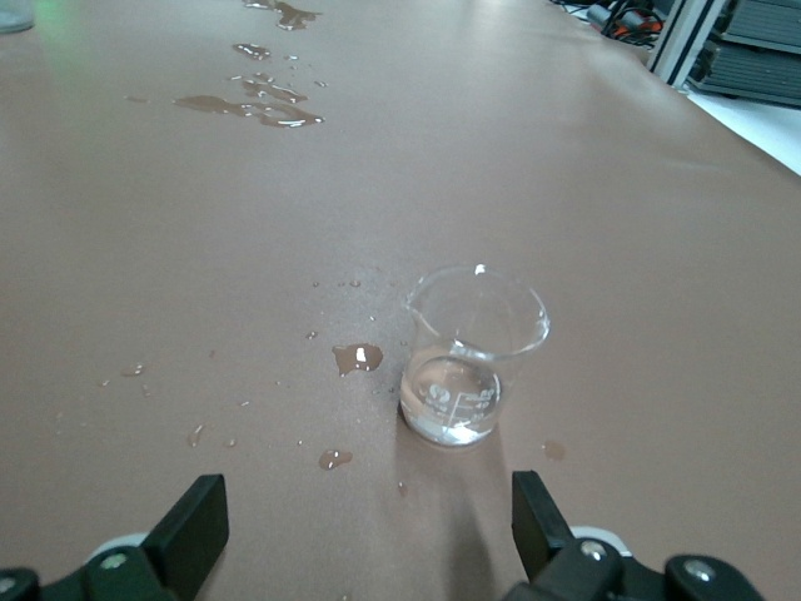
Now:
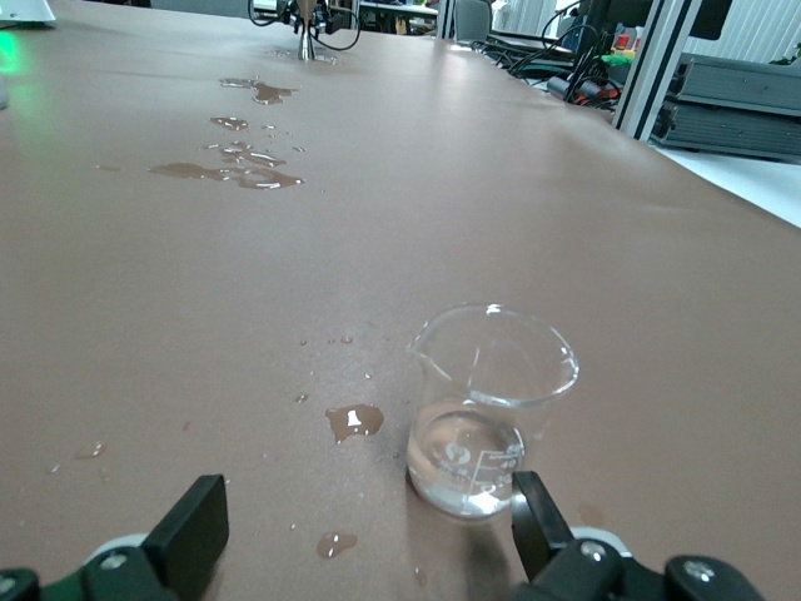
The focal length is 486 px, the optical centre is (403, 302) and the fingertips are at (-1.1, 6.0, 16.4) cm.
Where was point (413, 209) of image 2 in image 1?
[429, 154]
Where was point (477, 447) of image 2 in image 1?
[458, 389]
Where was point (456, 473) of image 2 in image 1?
[438, 409]
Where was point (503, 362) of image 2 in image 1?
[486, 318]
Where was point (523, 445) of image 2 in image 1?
[500, 389]
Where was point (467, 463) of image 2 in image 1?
[447, 402]
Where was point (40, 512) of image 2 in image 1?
[96, 417]
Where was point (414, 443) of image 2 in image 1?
[406, 381]
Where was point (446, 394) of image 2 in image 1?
[435, 342]
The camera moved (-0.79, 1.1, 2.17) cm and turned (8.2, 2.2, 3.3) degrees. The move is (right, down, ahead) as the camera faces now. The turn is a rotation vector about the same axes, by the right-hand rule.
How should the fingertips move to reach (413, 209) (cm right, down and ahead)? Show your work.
Same point in image 1: (429, 154)
Lens distortion: small
With the camera's turn undone = (429, 154) rotated by (-8.2, -2.2, -3.3) degrees = (403, 227)
Parallax in y = 227 - 209 = 18 px
Pixels from centre = 227 - 302 = -75 px
Depth = (focal length · move down - pixels from centre · move ahead) / parallax = (486 · 1.1 - (-75) · 2.17) / 18 = (534.6 - (-162.75)) / 18 = 697.35 / 18 = 38.7 cm
Right of the camera = (x - centre x) · depth / focal length = (413 - 403) · 38.7 / 486 = 0.8 cm
Down from the camera = (y - centre y) · depth / focal length = (209 - 302) · 38.7 / 486 = -7.4 cm
From the fingertips = (right, down, depth) - fingertips = (0.8, -7.4, 38.7) - (-1.1, 6.0, 16.4) = (1.9, -13.4, 22.3) cm
Would closing now pinch that exact spot? no
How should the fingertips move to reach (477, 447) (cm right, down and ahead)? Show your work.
Same point in image 1: (458, 389)
Lens distortion: small
With the camera's turn undone = (458, 389) rotated by (-8.2, -2.2, -3.3) degrees = (448, 460)
Parallax in x = 448 - 477 = -29 px
Pixels from centre = 448 - 403 = 45 px
Depth = (focal length · move right - pixels from centre · move ahead) / parallax = (486 · (-0.79) - 45 · 2.17) / (-29) = (-383.94 - 97.65) / (-29) = -481.59 / (-29) = 16.6 cm
Right of the camera = (x - centre x) · depth / focal length = (477 - 403) · 16.6 / 486 = 2.5 cm
Down from the camera = (y - centre y) · depth / focal length = (447 - 302) · 16.6 / 486 = 5.0 cm
From the fingertips = (right, down, depth) - fingertips = (2.5, 5.0, 16.6) - (-1.1, 6.0, 16.4) = (3.6, -1.0, 0.2) cm
Would closing now pinch that exact spot? maybe
